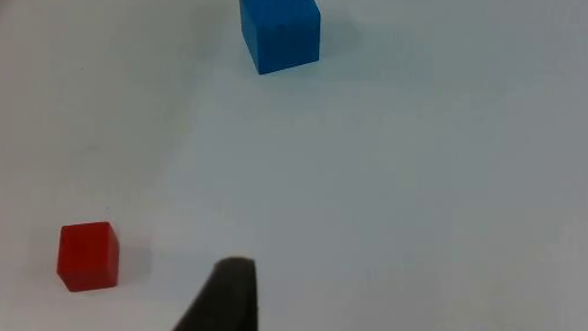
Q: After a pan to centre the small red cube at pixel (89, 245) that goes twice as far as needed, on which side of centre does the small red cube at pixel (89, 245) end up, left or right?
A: right
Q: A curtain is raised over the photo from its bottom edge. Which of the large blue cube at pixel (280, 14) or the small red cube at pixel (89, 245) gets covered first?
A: the small red cube
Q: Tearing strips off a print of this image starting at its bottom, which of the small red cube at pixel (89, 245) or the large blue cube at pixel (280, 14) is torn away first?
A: the small red cube
